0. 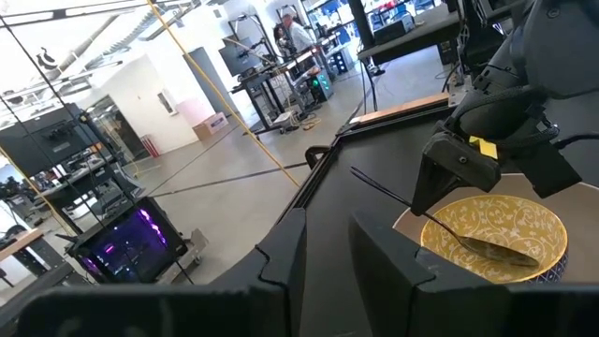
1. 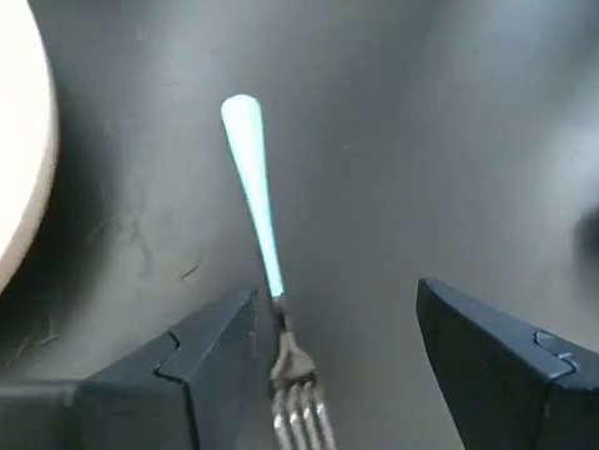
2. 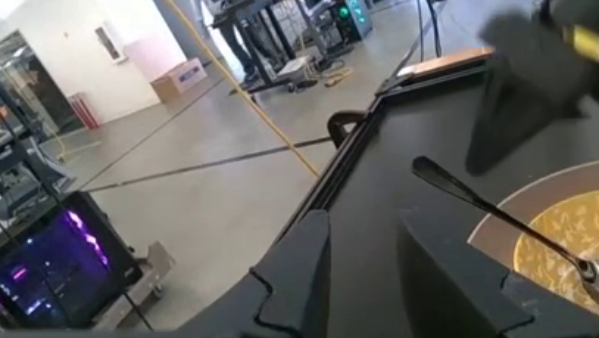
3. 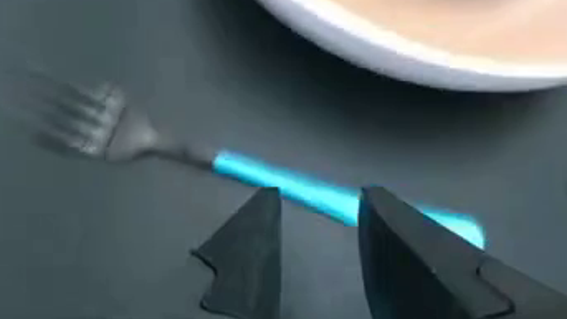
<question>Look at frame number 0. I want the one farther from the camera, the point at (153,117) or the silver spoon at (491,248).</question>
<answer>My answer is the point at (153,117).</answer>
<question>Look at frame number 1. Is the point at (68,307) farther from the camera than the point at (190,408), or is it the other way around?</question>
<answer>I'd go with the point at (68,307).</answer>
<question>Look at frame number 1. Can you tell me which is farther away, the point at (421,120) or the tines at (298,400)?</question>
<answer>the point at (421,120)</answer>
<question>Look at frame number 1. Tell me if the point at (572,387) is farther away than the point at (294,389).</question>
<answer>No.</answer>
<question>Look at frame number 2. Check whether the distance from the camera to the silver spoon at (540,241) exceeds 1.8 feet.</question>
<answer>No.</answer>
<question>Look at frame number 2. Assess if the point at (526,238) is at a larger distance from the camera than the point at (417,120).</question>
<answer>No.</answer>
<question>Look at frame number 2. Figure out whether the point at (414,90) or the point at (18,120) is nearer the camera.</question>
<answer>That would be the point at (414,90).</answer>
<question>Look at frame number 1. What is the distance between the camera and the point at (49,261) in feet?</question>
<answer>Approximately 0.6 feet.</answer>
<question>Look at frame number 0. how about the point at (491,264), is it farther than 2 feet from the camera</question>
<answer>No.</answer>
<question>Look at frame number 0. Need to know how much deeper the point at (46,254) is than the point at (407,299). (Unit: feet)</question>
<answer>Roughly 6.7 feet.</answer>
